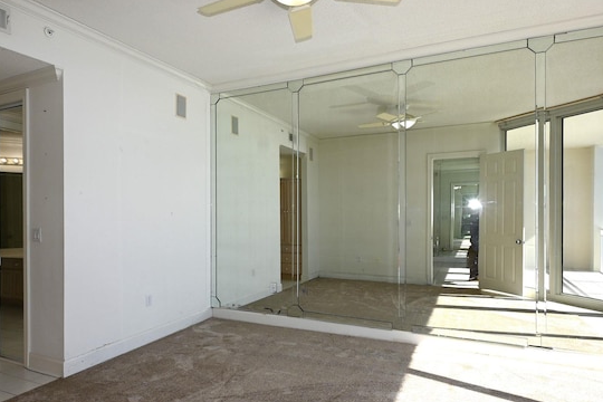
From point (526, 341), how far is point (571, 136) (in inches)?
87.3

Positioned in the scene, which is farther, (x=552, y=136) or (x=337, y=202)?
(x=337, y=202)

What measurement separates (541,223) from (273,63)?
3.22 m

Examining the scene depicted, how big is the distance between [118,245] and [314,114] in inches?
104

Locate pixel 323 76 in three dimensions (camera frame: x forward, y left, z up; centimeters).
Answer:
(444, -24, 140)

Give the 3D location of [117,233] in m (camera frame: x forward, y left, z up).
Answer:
(3.56, 1.72, -0.31)

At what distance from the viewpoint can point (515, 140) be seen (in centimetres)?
409

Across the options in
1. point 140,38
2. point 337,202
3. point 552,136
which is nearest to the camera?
point 140,38

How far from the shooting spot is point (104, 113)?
11.3ft

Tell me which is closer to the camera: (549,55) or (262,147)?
(549,55)

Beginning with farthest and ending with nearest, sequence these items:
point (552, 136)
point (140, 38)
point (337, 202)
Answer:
point (337, 202)
point (552, 136)
point (140, 38)

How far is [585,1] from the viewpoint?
309 cm

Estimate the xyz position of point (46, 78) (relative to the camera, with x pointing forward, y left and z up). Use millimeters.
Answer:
(3147, 2107, 1008)

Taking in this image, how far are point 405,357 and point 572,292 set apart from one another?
2.03m

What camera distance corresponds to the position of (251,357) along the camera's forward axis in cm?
354

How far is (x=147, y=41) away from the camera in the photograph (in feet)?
11.7

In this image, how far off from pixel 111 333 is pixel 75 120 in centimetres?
192

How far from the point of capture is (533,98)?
3.91 metres

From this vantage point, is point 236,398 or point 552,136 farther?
point 552,136

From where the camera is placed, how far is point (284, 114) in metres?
4.88

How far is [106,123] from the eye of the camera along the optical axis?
11.4 ft

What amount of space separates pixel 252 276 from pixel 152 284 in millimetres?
1496

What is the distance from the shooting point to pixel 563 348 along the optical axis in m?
3.53
